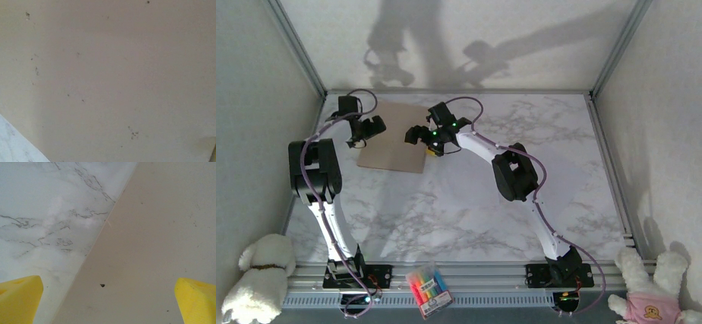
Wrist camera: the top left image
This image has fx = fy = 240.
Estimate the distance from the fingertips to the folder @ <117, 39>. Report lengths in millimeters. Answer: 51mm from the fingertips.
